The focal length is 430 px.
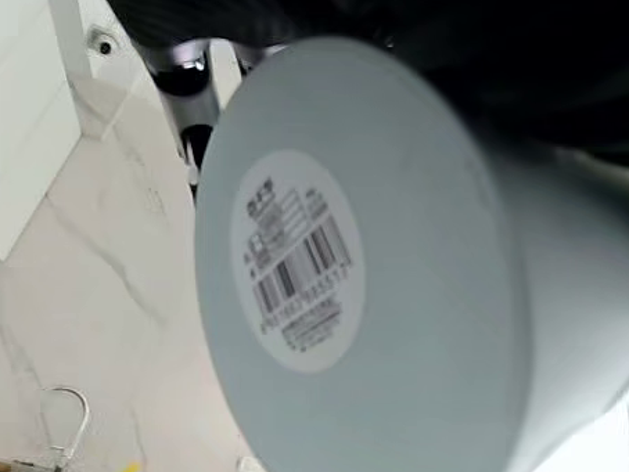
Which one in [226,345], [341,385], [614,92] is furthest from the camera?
[226,345]

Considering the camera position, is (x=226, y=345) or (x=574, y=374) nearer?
(x=574, y=374)

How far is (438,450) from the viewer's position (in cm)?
5.9

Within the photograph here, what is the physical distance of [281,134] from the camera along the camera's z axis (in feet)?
0.254

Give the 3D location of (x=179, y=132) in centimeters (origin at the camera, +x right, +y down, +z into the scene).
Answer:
(-4.0, -3.1, 13.2)

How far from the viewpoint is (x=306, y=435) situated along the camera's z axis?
0.079 meters

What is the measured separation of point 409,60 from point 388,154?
1.3 centimetres

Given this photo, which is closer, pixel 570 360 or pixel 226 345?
pixel 570 360

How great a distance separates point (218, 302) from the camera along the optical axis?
3.86 inches

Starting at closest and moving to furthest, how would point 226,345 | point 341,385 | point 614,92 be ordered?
point 614,92
point 341,385
point 226,345

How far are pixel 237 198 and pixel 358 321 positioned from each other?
37 millimetres

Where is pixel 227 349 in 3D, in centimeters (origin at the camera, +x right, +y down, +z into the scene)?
(-1.9, 2.6, 9.7)

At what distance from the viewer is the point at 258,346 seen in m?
0.089

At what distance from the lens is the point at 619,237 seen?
66 mm

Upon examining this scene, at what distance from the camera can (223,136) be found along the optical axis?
9.0 cm

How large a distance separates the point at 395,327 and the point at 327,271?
0.015 m

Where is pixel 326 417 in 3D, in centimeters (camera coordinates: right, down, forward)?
(0.2, 3.2, 7.5)

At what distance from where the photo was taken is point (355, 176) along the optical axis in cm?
6.7

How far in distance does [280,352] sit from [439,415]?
35mm

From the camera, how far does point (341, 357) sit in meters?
0.072

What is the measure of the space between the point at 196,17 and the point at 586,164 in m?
0.076

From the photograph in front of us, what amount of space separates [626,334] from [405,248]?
1.57 inches
